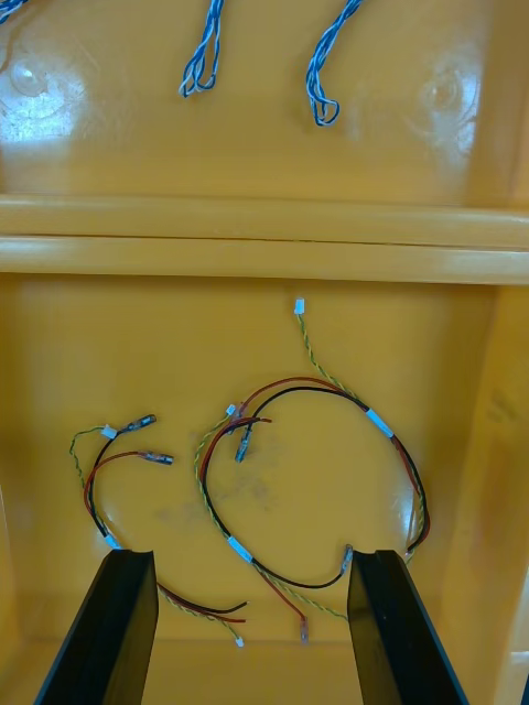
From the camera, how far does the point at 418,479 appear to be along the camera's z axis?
28.0 centimetres

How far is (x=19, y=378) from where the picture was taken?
0.258 meters

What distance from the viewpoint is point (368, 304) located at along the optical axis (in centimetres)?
24.9

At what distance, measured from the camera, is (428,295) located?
249 mm

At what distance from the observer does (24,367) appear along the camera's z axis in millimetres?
256

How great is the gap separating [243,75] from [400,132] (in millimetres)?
86

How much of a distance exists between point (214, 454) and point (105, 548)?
0.103m

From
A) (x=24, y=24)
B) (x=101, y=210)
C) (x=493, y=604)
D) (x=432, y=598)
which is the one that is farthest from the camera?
(x=432, y=598)

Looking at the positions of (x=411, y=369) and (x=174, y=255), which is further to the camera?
(x=411, y=369)

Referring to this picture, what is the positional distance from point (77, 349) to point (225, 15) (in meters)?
0.190

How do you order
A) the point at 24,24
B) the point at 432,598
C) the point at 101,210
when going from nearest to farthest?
the point at 101,210
the point at 24,24
the point at 432,598

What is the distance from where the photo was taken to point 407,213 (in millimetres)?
176

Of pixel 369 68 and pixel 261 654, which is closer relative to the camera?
pixel 369 68

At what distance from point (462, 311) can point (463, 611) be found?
0.648 ft

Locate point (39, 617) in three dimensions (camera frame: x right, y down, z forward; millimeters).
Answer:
(-154, 190, 307)

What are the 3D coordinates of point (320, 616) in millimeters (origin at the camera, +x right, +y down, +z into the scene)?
(47, 189, 309)

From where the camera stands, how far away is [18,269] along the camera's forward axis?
17.8 centimetres

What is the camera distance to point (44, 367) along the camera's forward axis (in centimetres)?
25.6

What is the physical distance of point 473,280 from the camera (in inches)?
7.18

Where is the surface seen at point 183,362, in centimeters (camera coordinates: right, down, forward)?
(-4.2, 0.6, 25.6)

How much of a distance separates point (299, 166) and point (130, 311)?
0.121 meters

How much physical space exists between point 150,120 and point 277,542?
265mm

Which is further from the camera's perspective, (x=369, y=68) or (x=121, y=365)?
(x=121, y=365)
